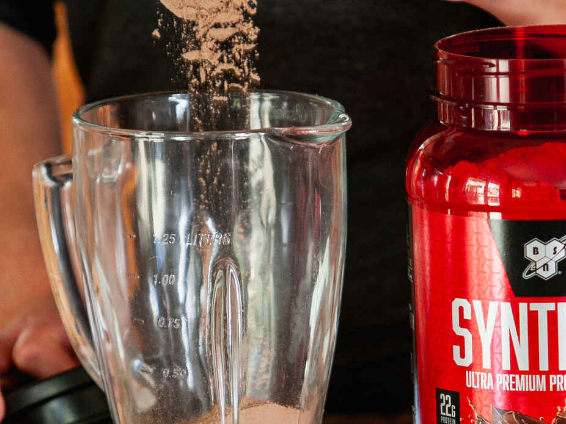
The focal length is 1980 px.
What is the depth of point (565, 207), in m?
0.90
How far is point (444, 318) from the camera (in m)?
0.93
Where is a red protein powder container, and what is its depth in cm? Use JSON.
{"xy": [557, 296], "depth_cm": 89.5}
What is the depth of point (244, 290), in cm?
97.5
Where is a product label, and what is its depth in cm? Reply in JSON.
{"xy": [557, 352], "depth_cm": 89.7}
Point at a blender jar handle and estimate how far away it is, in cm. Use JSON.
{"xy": [62, 254], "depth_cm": 103.4}
